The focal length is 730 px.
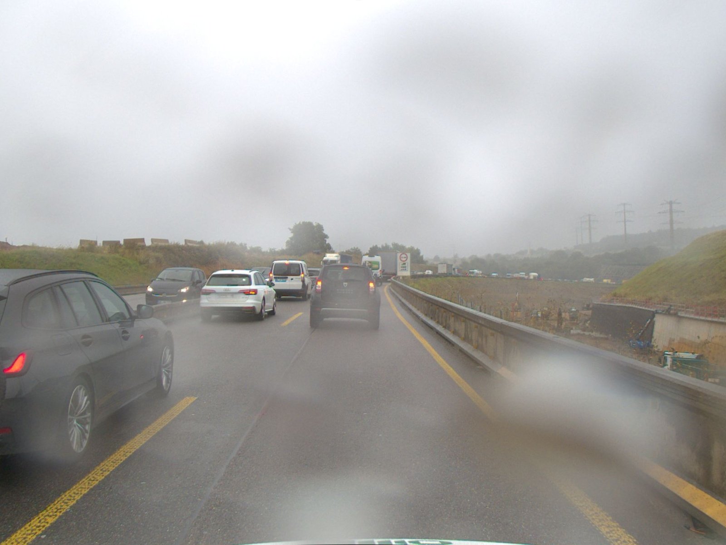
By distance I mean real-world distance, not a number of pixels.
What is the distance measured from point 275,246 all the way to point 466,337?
5.89m

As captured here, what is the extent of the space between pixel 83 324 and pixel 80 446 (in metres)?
1.47

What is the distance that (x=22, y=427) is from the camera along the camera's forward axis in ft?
14.9

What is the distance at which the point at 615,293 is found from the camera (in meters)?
6.70

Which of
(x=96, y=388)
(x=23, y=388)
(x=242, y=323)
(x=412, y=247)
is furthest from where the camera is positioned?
(x=412, y=247)

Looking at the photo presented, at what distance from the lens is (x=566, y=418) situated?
24.1 feet

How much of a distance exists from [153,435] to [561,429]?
3822mm

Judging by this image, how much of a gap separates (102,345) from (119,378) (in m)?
0.52

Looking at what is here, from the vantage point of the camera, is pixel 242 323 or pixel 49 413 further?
pixel 242 323

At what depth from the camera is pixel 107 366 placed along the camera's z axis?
628 cm

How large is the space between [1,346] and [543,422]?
5.34 metres

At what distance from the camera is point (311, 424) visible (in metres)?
7.23

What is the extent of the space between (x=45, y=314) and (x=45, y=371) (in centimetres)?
66

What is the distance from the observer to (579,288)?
27.3ft

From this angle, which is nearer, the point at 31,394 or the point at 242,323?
the point at 31,394

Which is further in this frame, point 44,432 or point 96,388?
point 96,388

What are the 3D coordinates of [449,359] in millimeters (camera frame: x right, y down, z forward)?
(1513, 1450, 12824)

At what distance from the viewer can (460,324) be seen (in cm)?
1507

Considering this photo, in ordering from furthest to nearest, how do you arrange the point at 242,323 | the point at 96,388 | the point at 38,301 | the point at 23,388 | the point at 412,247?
the point at 412,247 → the point at 242,323 → the point at 96,388 → the point at 38,301 → the point at 23,388

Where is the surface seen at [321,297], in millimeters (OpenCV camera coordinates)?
(-1012, 595, 18047)

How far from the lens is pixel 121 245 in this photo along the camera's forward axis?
246ft

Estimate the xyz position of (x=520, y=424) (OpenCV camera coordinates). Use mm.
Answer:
(1565, 1438, 7294)

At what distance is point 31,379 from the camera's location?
4.77m
